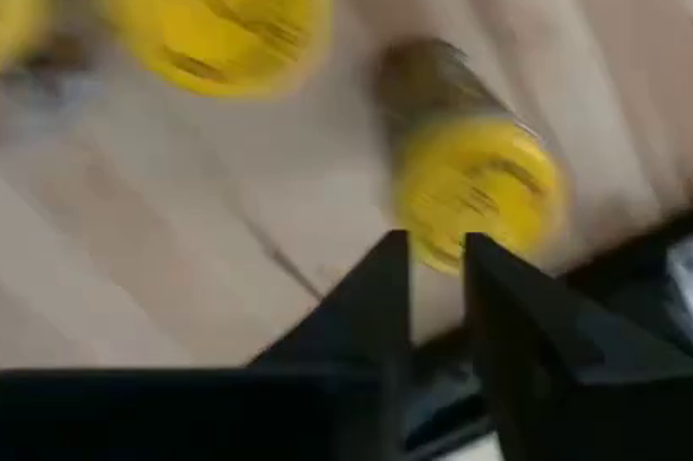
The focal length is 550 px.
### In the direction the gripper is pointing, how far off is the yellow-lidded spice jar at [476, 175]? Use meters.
Along the gripper's pointing direction, the yellow-lidded spice jar at [476, 175] lies ahead of the fingertips by 0.043 meters.

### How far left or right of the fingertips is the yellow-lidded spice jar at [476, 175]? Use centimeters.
Lining my fingers up with the yellow-lidded spice jar at [476, 175] takes a sideways move of 1.4 centimeters right.

